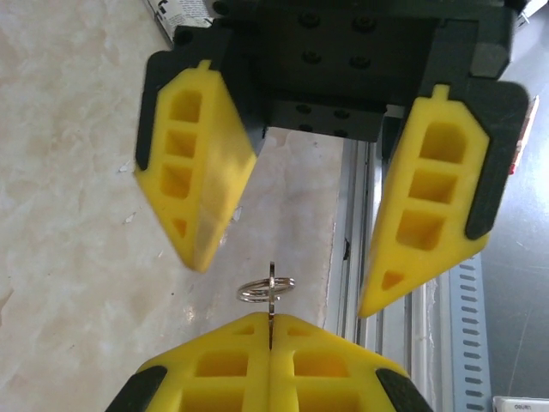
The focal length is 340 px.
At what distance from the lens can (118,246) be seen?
298 millimetres

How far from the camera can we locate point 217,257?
12.22 inches

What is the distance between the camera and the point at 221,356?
7.2 cm

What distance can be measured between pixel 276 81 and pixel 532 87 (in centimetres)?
50.5

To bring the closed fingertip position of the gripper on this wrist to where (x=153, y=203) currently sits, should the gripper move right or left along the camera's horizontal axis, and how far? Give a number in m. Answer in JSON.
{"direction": "left", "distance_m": 0.037}

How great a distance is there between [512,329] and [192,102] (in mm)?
390

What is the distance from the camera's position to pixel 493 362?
1.065 feet

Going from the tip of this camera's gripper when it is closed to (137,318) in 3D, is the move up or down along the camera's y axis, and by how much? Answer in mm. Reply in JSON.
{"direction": "down", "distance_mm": 58}

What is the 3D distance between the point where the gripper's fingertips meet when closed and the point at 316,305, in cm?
23.0

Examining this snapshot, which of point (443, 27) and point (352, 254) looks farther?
point (352, 254)

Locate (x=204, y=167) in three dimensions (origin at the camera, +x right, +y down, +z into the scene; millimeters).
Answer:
(-19, -12, 103)

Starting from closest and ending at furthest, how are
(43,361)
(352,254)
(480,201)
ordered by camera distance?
(480,201), (43,361), (352,254)

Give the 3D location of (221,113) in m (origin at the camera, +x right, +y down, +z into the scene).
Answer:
(-0.015, -0.030, 0.108)

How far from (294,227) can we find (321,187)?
54 mm

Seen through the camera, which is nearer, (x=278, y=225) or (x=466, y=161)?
(x=466, y=161)

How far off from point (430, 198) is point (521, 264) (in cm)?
36.4

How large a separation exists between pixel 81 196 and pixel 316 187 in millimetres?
226

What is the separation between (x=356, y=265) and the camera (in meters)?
0.332

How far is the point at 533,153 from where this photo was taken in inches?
16.68

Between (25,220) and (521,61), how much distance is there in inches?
25.40

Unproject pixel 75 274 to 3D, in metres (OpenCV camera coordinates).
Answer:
(-0.164, 0.055, 0.283)

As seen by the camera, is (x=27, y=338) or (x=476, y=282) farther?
(x=476, y=282)

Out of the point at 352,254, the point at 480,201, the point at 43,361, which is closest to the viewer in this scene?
the point at 480,201

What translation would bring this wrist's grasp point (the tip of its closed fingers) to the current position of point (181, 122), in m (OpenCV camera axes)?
(-0.028, -0.061, 0.010)

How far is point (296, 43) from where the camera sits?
11.0 centimetres

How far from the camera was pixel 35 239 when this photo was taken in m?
0.286

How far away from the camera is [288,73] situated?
0.125 metres
